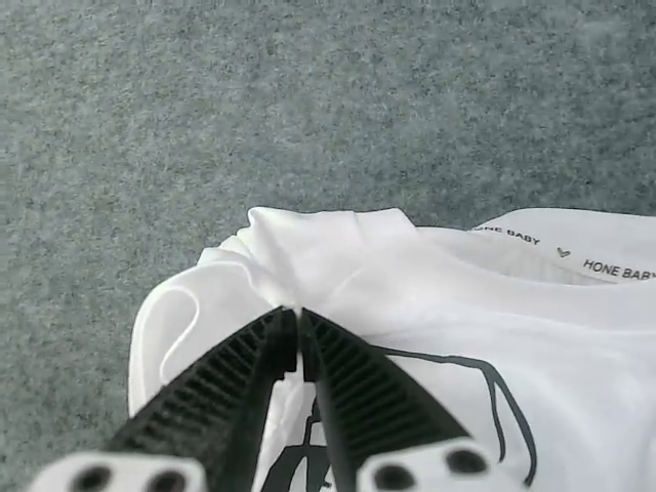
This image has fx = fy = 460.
range to pixel <407, 213> (cm): 20.1
pixel <560, 17> distance from viewpoint (cm): 18.3
depth margin pixel <98, 101> over pixel <630, 203> (cm): 7.7
pixel <630, 203>–pixel <478, 209> distance (cm): 5.4
camera-to-pixel <22, 376> distance (cm): 26.6
distance camera to pixel <478, 209> (cm): 19.2
